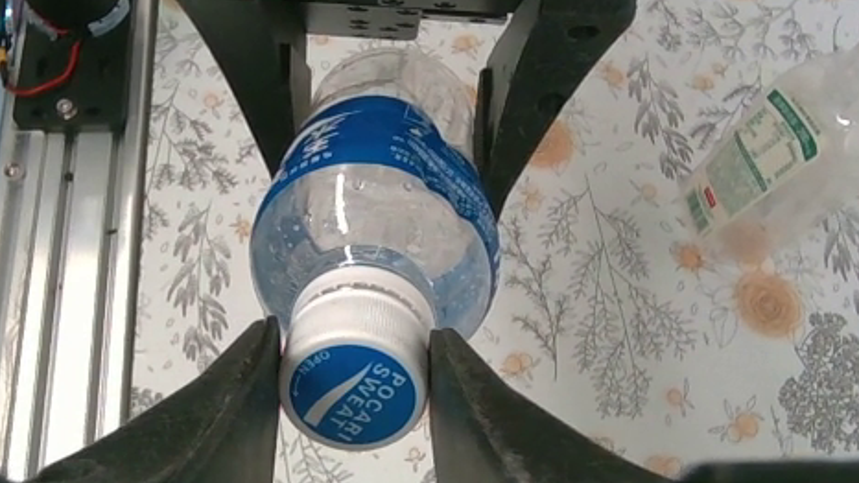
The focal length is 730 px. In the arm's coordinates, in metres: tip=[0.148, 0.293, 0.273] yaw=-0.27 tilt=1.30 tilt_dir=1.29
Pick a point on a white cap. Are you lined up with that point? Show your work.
White cap: pixel (353, 376)
Where the gripper would land, going straight down: (354, 342)
Offset right in the picture ≈ 0.000 m
Offset up in the picture ≈ -0.009 m
Picture right, in the arm's axes = (cos(yaw), sin(yaw)) = (cos(-0.27), sin(-0.27)) = (0.964, -0.267)
Picture up, in the arm's axes = (-sin(yaw), cos(yaw)) = (0.267, 0.964)
Move = offset right × picture right + offset up × picture up = 0.000 × (0.964, -0.267) + (-0.009) × (0.267, 0.964) = (-0.002, -0.009) m
Goal = tip + move = (0.148, 0.293) + (-0.002, -0.009) = (0.146, 0.284) m
Length of the move = √((-0.002)² + (-0.009)²) = 0.009 m
Lined up (within 0.02 m)? 0.009 < 0.02, so yes
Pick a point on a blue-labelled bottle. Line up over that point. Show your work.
Blue-labelled bottle: pixel (373, 251)
Where the gripper would land, going straight down: (354, 342)
Offset right in the picture ≈ 0.004 m
Offset up in the picture ≈ 0.021 m
Picture right, in the arm's axes = (cos(yaw), sin(yaw)) = (cos(-0.27), sin(-0.27)) = (0.964, -0.267)
Picture up, in the arm's axes = (-sin(yaw), cos(yaw)) = (0.267, 0.964)
Move = offset right × picture right + offset up × picture up = 0.004 × (0.964, -0.267) + 0.021 × (0.267, 0.964) = (0.009, 0.019) m
Goal = tip + move = (0.148, 0.293) + (0.009, 0.019) = (0.157, 0.312) m
Length of the move = √(0.009² + 0.019²) = 0.021 m
Lined up before moving (within 0.02 m)? 0.021 ≥ 0.02, so no
